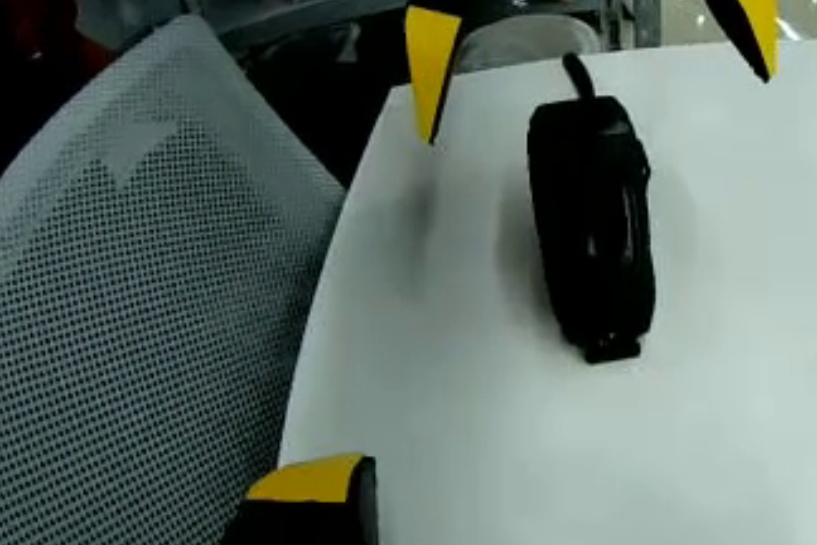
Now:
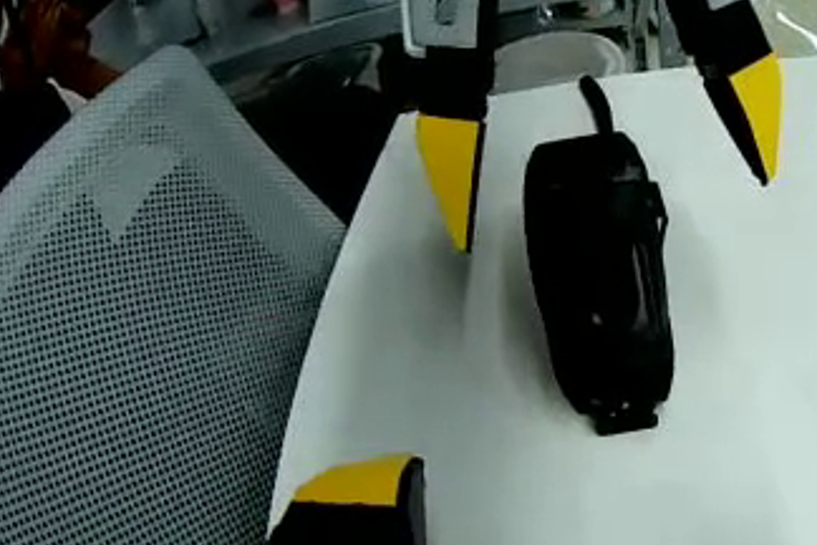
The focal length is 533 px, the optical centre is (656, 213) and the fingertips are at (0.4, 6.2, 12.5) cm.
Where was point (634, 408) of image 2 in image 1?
[619, 337]
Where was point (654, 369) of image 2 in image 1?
[640, 301]
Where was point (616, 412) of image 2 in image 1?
[604, 341]
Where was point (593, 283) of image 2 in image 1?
[588, 216]
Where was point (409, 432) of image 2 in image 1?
[413, 367]
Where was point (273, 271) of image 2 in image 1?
[275, 221]
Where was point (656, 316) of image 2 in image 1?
[641, 255]
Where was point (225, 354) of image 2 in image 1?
[232, 299]
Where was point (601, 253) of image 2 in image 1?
[595, 192]
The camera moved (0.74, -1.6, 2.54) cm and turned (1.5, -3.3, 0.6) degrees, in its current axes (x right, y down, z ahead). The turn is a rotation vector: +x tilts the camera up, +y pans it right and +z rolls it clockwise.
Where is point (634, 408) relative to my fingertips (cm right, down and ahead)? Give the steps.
Same point in image 1: (619, 337)
Lens distortion: too large to triangulate
Depth by eye ≈ 18.5 cm
Right of the camera ≈ -0.8 cm
Down from the camera ≈ 7.1 cm
From the fingertips = (right, down, depth) - fingertips = (-0.8, 7.1, 18.5) - (0.4, 6.2, 12.5) = (-1.2, 0.9, 6.0) cm
Between the fingers? no
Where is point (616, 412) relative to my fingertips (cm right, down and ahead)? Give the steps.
Same point in image 1: (604, 341)
Lens distortion: too large to triangulate
Depth by eye ≈ 18.4 cm
Right of the camera ≈ -1.5 cm
Down from the camera ≈ 7.2 cm
From the fingertips = (right, down, depth) - fingertips = (-1.5, 7.2, 18.4) - (0.4, 6.2, 12.5) = (-1.9, 1.0, 5.9) cm
Between the fingers? no
